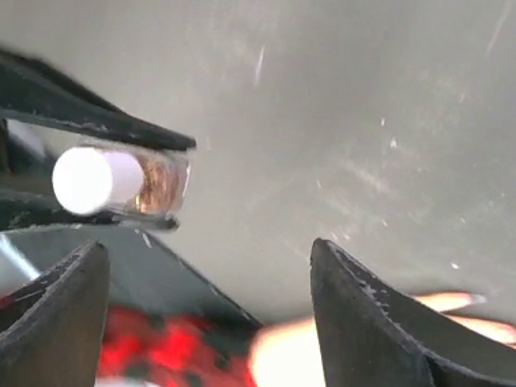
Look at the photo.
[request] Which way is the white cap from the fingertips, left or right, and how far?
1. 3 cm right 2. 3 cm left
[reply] 2
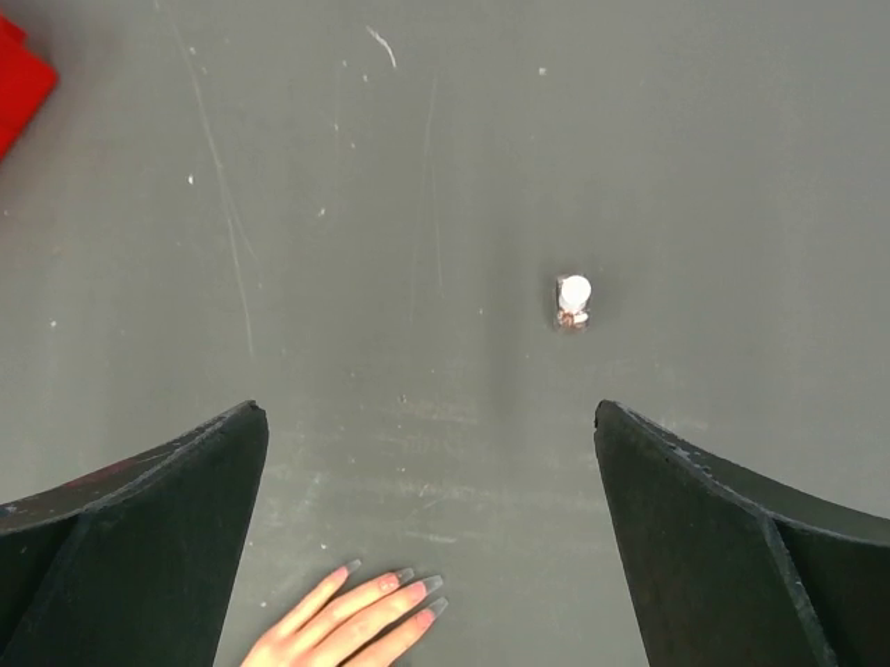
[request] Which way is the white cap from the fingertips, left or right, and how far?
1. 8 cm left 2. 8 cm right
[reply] 2
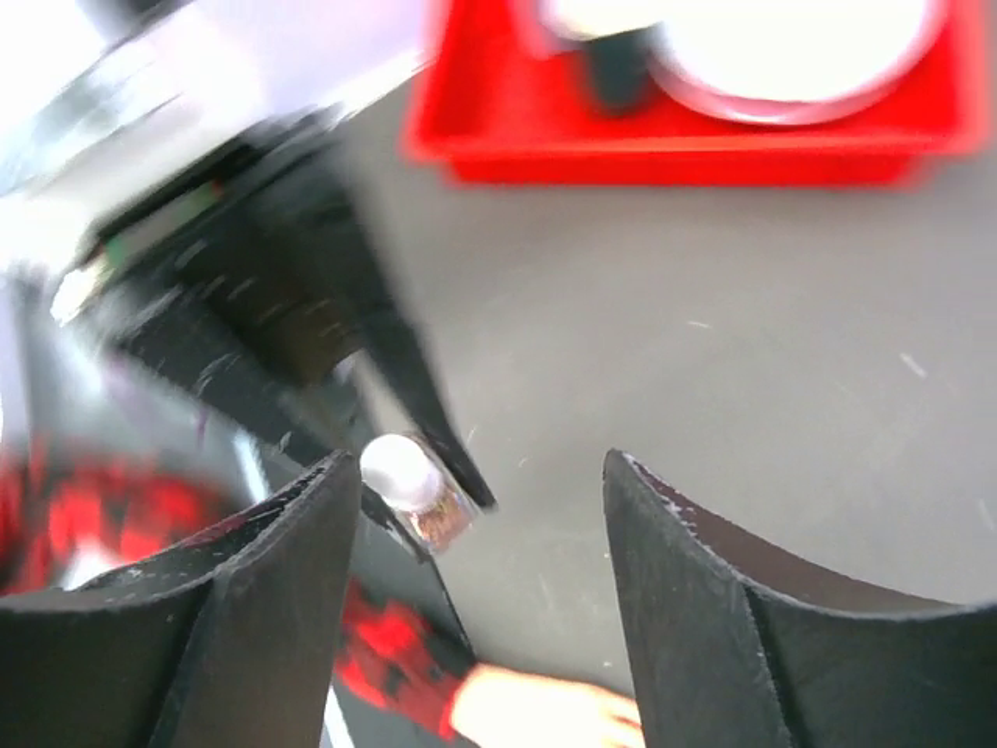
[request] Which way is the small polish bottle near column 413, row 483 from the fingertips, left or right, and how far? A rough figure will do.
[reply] 2 cm left
